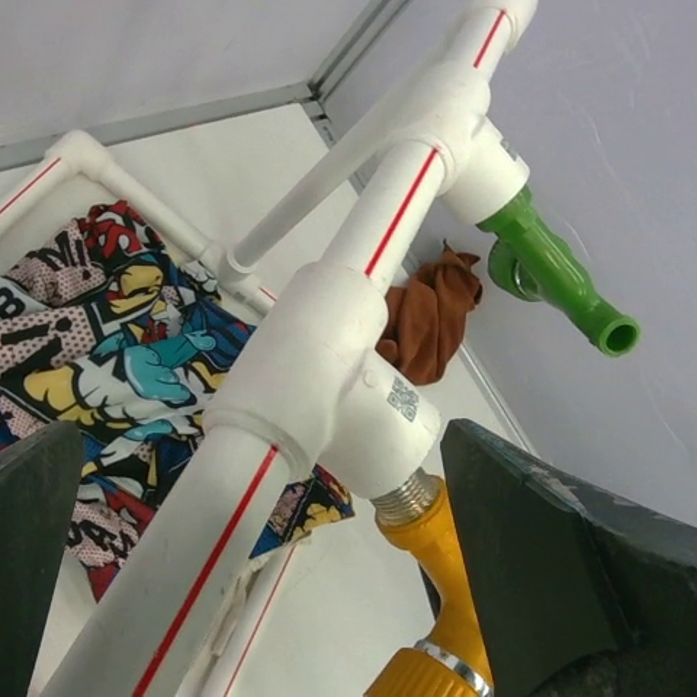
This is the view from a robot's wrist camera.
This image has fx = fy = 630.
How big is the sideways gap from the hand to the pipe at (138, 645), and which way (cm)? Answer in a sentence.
In the left-right direction, the pipe at (138, 645) is displaced from the claw by 2.5 cm to the left.
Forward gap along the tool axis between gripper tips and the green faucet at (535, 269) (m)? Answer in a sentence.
The approach-axis offset between the TCP and the green faucet at (535, 269) is 0.131 m.
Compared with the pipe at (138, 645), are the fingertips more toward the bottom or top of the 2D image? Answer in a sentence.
The fingertips are nearer the top of the 2D image than the pipe at (138, 645).
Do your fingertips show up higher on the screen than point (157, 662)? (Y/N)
Y.
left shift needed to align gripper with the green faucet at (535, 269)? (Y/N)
N
